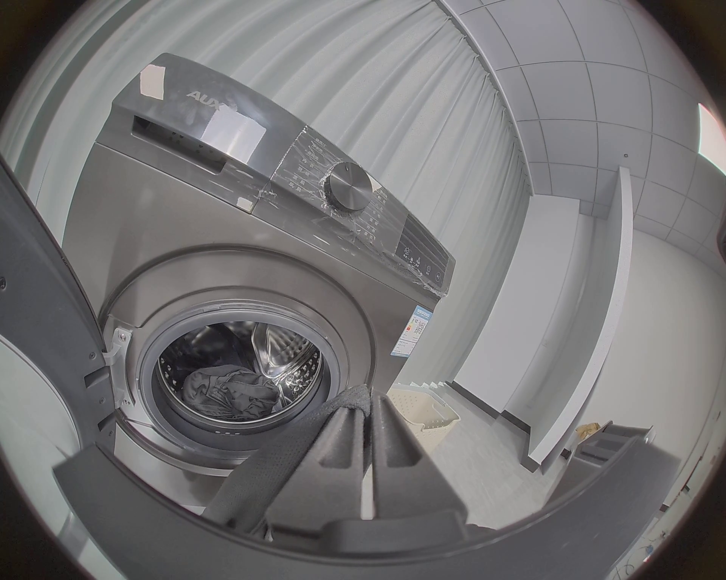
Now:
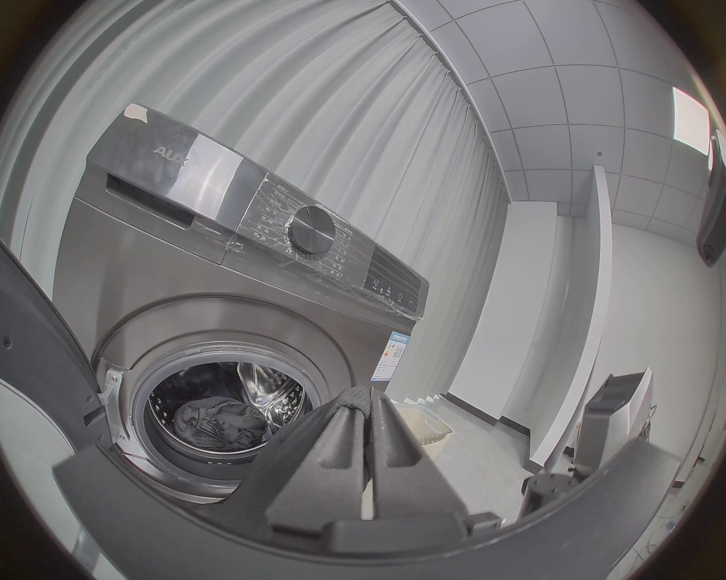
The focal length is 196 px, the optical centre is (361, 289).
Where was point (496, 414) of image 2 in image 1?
[499, 407]
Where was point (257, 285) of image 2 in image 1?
[287, 239]
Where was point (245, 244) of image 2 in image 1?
[279, 194]
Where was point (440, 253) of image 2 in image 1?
[459, 238]
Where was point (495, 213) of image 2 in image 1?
[517, 203]
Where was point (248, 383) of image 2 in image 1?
[261, 354]
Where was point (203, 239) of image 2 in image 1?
[235, 184]
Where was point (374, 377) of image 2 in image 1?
[394, 352]
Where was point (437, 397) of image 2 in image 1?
[442, 384]
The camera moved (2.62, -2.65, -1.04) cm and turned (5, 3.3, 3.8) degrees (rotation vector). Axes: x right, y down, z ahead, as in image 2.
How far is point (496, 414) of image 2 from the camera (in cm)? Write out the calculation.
In image 1: (499, 407)
Lens distortion: too large to triangulate
Depth ≈ 173.1 cm
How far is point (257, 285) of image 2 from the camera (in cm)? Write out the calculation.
In image 1: (287, 239)
Lens distortion: too large to triangulate
Depth ≈ 21.4 cm
